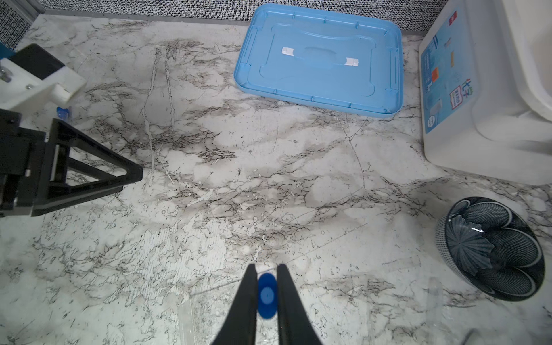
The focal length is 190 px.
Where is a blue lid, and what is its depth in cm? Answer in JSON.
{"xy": [317, 58], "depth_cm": 41.7}
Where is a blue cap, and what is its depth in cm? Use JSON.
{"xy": [267, 304], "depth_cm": 7.9}
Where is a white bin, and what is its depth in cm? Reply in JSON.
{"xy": [486, 48], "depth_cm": 24.4}
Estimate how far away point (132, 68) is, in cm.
42.1
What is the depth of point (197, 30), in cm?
45.9
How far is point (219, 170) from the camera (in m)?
0.340
